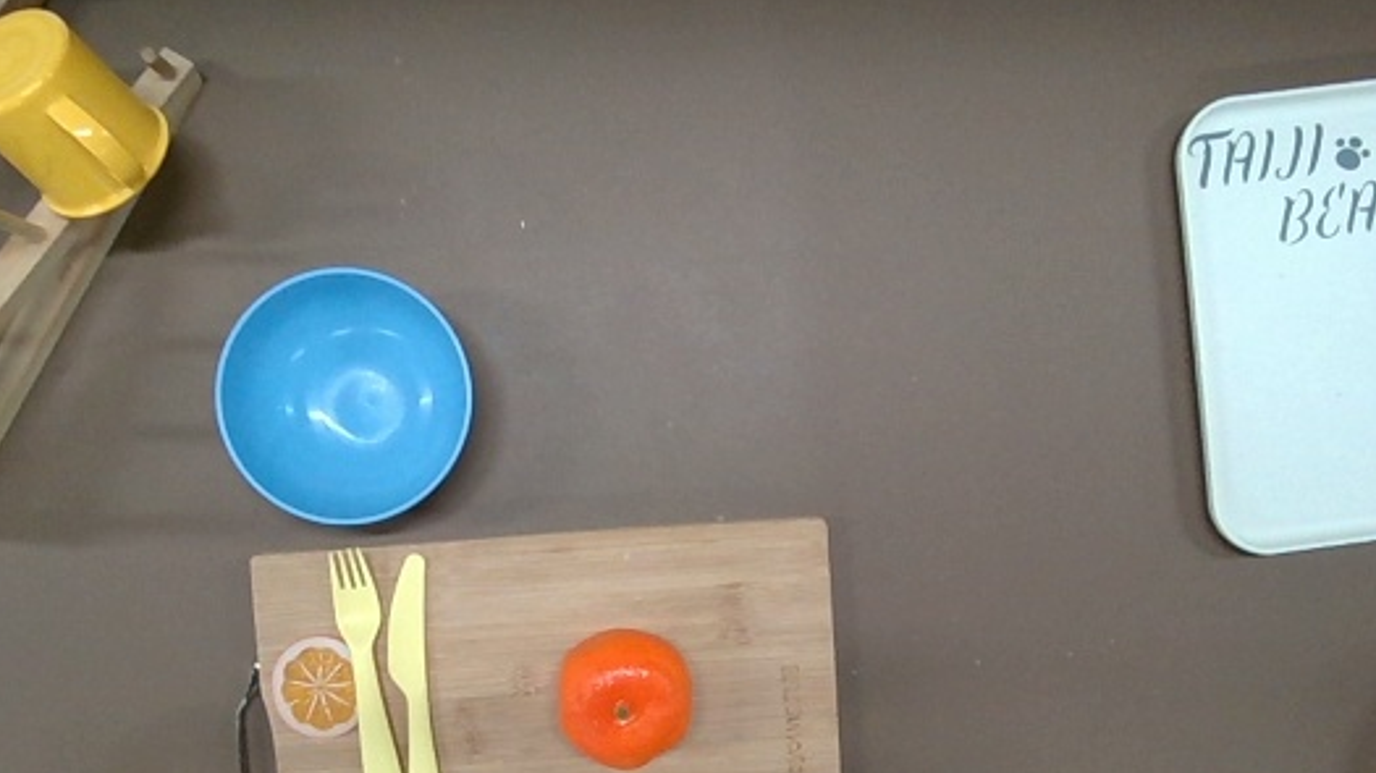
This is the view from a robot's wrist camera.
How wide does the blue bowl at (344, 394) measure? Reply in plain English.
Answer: I'd estimate 13.4 centimetres.
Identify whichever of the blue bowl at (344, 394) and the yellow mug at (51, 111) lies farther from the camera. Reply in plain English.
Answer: It would be the blue bowl.
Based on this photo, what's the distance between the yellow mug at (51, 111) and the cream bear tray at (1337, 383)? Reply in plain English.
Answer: approx 70.6 centimetres
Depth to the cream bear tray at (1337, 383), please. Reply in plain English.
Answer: The depth is 59.5 centimetres.
